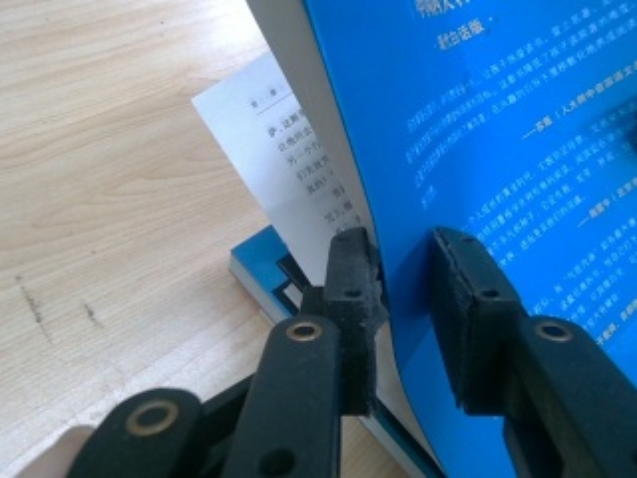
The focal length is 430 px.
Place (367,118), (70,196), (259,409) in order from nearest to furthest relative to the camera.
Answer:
(259,409) → (367,118) → (70,196)

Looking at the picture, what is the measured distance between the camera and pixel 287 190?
0.518 ft

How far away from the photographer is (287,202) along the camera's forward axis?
0.159 m

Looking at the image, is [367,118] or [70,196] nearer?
[367,118]

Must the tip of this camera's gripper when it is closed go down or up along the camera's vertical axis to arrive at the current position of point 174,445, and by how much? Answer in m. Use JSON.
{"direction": "down", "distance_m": 0.018}

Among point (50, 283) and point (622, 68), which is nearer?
point (622, 68)

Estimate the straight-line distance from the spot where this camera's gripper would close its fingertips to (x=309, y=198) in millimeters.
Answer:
55

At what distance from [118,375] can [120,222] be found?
89 mm

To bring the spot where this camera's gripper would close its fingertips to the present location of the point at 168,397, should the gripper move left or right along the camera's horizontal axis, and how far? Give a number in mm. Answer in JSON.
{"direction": "left", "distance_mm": 41}

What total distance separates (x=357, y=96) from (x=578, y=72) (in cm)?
10.5

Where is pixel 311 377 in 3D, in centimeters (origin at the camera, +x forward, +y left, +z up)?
(6.1, 0.1, -1.9)

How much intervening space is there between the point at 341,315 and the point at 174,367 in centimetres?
18.6

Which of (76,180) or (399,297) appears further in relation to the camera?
(76,180)

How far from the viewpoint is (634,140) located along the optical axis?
15.0cm

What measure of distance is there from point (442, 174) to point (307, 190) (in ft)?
0.224

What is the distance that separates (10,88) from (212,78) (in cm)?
12.5

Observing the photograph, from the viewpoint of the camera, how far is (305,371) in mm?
62

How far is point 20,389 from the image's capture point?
0.219 m

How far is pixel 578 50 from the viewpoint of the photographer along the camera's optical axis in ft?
0.463

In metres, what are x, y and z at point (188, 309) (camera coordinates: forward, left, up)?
(0.249, 0.072, -0.040)

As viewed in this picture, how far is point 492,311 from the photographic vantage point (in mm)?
68

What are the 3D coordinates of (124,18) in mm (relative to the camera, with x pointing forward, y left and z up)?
(341, 146, 167)

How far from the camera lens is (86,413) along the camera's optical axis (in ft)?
0.717

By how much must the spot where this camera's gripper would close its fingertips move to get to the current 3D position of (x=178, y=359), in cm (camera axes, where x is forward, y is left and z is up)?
(12.4, 9.4, -5.6)

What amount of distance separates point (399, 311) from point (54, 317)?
0.687ft

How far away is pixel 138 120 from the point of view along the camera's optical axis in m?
0.301

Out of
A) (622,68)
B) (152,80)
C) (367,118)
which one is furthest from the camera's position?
(152,80)
